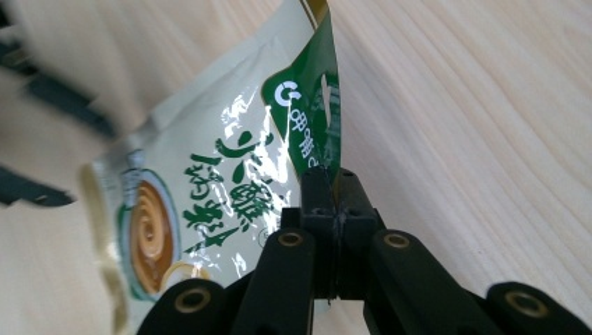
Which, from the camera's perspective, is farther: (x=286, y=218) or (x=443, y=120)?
(x=443, y=120)

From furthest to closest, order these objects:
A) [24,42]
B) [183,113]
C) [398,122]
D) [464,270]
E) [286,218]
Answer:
[24,42] > [183,113] > [398,122] > [464,270] > [286,218]

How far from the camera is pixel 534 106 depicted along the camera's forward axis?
163 mm

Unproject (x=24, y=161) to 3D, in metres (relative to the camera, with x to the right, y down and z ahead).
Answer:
(-0.181, -0.005, 0.201)

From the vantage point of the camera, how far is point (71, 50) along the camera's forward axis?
0.710 ft

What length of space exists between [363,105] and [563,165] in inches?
4.19

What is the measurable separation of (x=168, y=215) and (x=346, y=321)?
0.115 m

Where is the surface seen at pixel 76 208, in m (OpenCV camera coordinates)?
(-0.137, 0.025, 0.189)

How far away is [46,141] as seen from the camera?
203mm

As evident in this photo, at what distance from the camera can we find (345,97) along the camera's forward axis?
0.178 metres

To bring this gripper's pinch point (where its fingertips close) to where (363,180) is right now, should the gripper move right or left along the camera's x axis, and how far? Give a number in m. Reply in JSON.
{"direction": "right", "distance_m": 0.029}

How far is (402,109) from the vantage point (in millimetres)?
172

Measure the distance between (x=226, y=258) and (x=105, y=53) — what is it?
0.168 meters

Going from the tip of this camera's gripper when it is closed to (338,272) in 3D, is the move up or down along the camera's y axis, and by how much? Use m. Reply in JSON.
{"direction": "down", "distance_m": 0.020}

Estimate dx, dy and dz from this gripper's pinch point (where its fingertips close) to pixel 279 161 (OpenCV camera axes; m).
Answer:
(-0.018, -0.012, 0.061)

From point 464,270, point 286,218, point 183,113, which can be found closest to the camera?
point 286,218

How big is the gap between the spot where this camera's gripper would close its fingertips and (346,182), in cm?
1.1

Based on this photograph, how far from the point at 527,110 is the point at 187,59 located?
0.205m

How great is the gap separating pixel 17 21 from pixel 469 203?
33.6 centimetres

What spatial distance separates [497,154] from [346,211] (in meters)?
0.122

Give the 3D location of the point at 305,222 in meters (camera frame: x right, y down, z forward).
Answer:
(0.003, 0.015, 0.084)

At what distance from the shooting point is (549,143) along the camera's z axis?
158 mm

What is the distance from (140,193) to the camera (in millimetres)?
184

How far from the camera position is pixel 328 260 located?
0.083m

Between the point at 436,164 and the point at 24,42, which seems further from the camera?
the point at 24,42

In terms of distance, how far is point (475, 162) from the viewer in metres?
0.161

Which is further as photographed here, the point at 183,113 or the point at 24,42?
the point at 24,42
